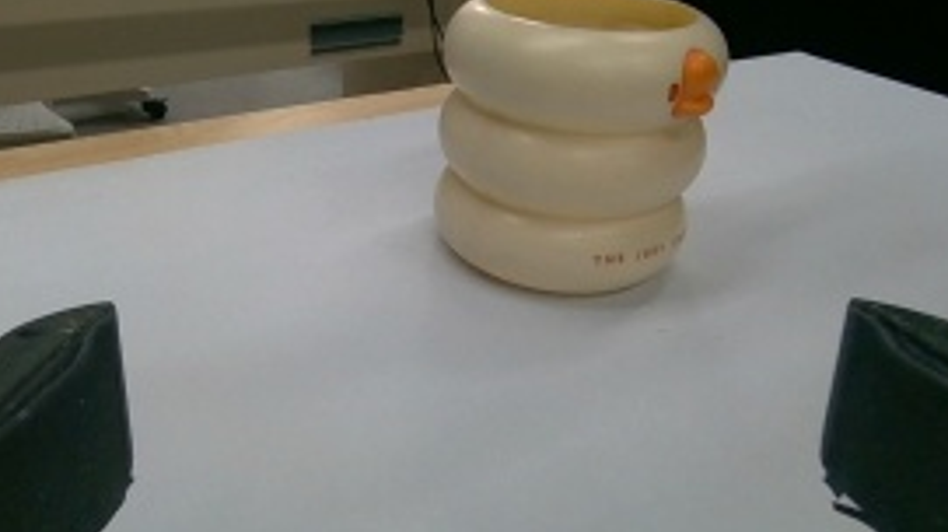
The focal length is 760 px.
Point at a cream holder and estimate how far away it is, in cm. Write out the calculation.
Location: (575, 131)
Opposite edges: (441, 132), (703, 145)
Apparent span = sqrt((703 - 441)**2 + (145 - 132)**2) = 262 px
Actual span ~ 9.5 cm
Depth = focal length * actual span / apparent span = 760 * 9.5 / 262 = 27.6 cm
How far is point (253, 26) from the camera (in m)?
1.447
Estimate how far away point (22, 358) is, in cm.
7.5
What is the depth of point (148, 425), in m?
0.226
